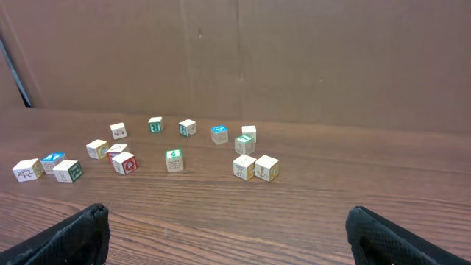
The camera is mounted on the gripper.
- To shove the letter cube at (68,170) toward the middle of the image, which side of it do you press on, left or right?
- left
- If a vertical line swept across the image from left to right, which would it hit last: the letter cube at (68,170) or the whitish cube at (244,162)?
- the whitish cube
